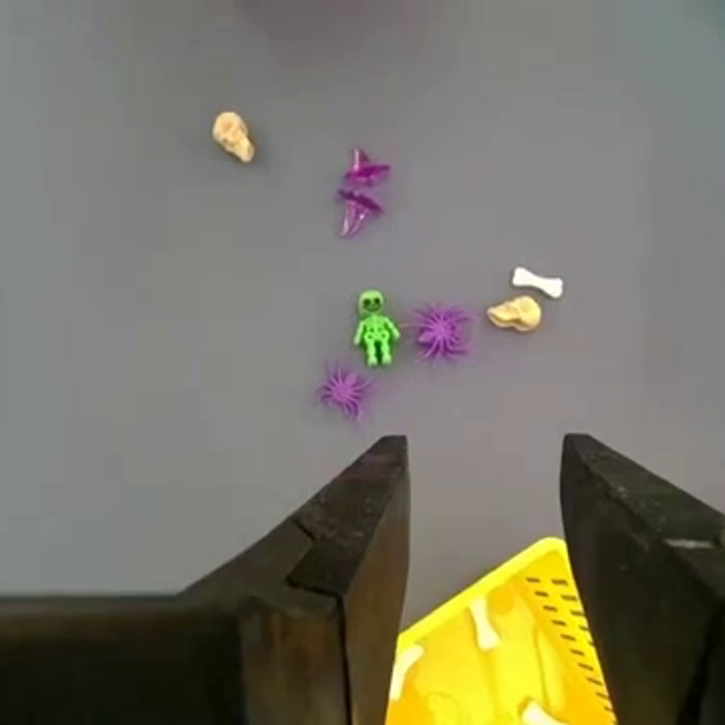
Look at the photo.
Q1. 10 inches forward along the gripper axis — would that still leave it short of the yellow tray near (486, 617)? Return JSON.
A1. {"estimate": false}

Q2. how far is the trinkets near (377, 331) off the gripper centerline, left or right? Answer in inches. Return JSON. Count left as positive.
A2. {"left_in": 1.4}

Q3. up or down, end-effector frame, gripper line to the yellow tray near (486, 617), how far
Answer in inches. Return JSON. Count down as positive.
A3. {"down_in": 6.0}

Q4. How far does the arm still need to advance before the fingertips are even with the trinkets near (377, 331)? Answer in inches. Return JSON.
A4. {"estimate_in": 7.5}

